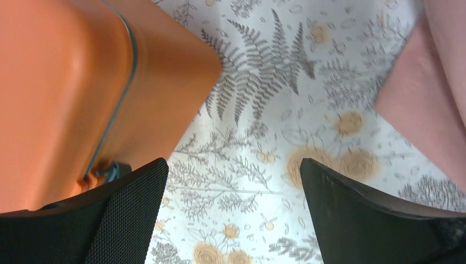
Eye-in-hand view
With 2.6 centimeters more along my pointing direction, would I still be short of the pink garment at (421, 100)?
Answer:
yes
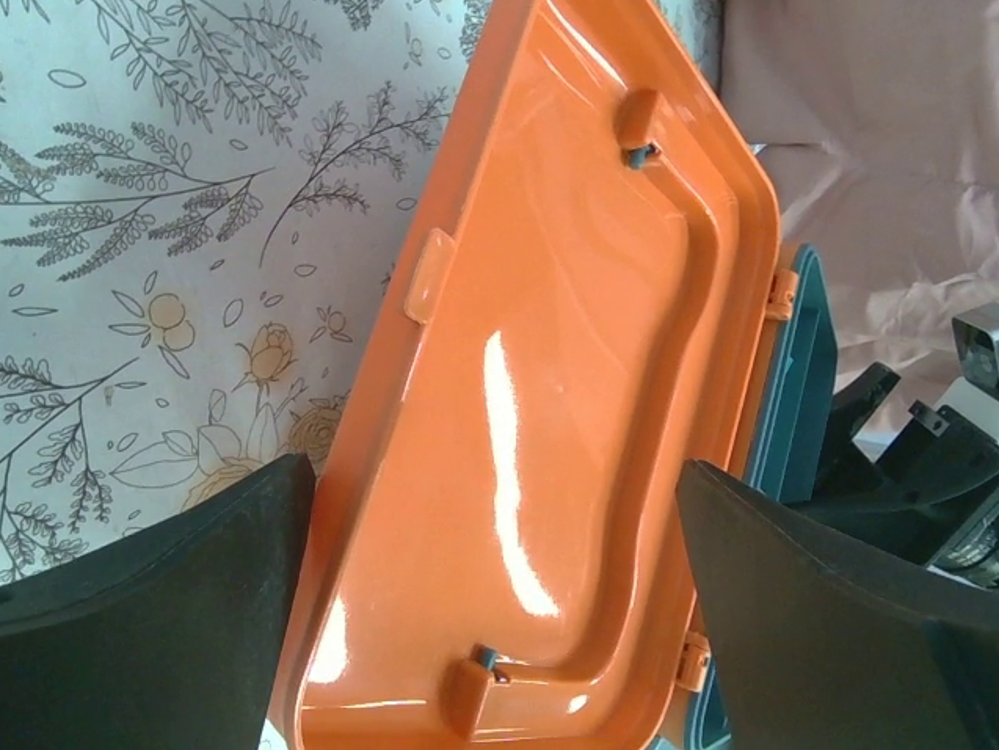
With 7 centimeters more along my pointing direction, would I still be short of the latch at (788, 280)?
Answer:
yes
